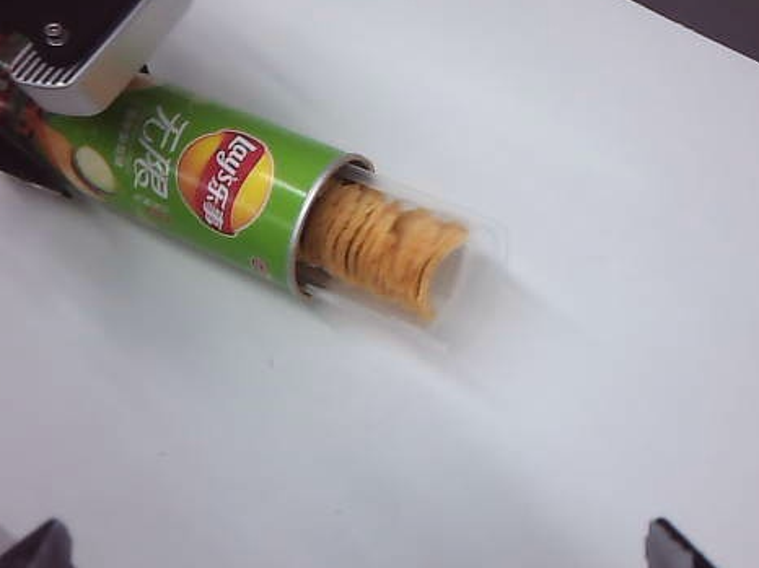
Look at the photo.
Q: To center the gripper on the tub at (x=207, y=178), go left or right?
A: left
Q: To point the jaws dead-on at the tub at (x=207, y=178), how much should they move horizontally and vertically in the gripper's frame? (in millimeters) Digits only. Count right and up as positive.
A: -86, -57
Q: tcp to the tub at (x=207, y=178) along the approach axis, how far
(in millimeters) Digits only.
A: 212
